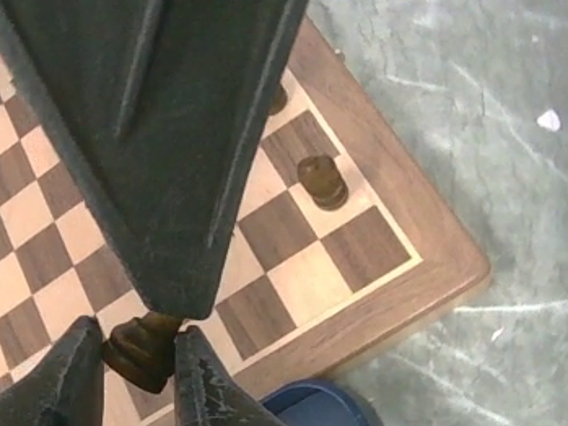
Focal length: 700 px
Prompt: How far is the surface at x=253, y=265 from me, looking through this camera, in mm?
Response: around 339 millimeters

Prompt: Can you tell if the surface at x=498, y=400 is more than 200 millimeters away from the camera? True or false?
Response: true

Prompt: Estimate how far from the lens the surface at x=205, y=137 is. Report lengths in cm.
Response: around 12.2 centimeters

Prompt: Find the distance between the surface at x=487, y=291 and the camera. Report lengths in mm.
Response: around 334 millimeters

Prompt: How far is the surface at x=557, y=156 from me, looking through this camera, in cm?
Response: around 34.4 centimeters

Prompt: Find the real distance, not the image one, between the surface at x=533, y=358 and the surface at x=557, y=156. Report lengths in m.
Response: around 0.093 meters

